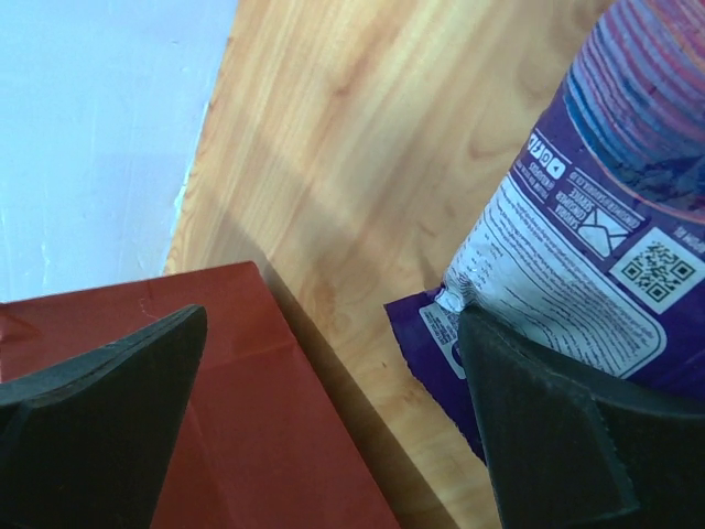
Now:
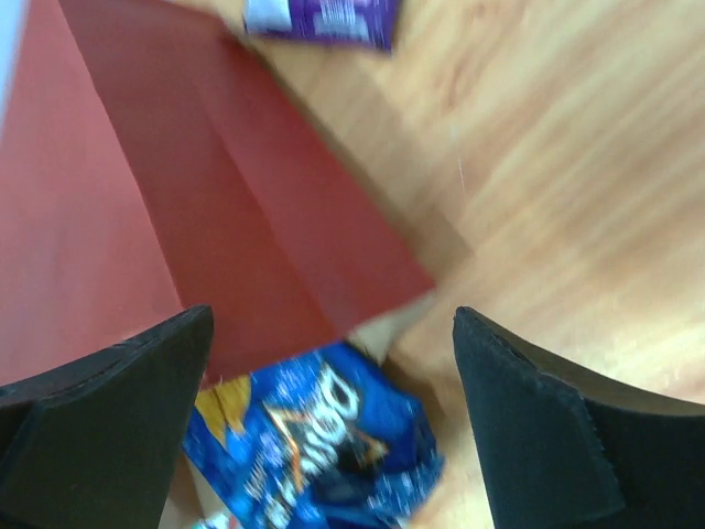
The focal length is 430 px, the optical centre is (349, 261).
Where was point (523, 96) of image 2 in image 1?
out of view
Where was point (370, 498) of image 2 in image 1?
out of view
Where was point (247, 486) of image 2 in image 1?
out of view
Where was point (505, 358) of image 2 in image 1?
on the gripper
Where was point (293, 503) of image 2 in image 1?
out of view
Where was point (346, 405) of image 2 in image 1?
out of view
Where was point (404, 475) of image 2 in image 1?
out of view
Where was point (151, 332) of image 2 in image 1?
on the gripper
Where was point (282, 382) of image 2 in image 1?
out of view
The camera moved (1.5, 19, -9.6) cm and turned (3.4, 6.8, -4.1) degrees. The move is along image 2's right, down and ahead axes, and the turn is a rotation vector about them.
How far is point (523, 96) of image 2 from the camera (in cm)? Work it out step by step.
In image 1: out of view, so can't triangulate
Depth ≈ 19.7 cm
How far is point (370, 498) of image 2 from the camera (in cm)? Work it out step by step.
In image 1: out of view, so can't triangulate
Depth ≈ 21.8 cm
